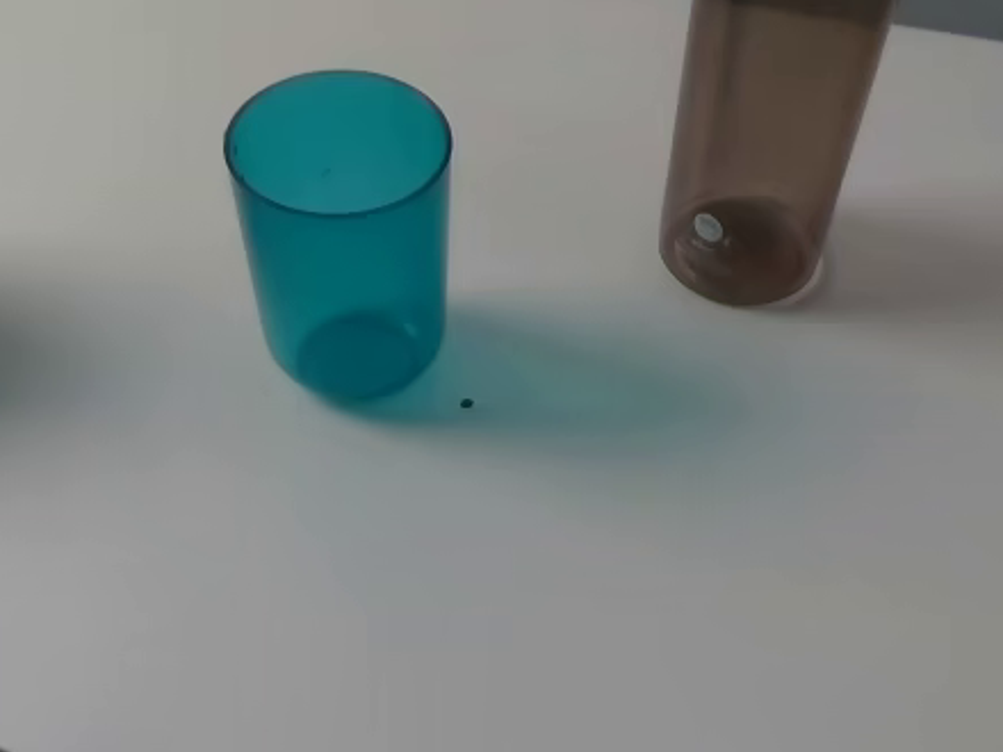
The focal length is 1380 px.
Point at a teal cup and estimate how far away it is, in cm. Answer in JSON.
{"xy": [338, 229], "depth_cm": 41.2}
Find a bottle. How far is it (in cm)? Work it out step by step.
Location: (785, 83)
Endpoints: (683, 75), (868, 102)
Size in pixels = √((868 − 683)² + (102 − 75)²) = 187 px
True size ≈ 6.1 cm
Distance from the camera = focal length × true size / size in pixels = 1380 × 6.1 / 187 = 45.0 cm
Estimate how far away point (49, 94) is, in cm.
56.6
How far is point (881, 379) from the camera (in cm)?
50.0
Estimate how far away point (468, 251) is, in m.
0.528
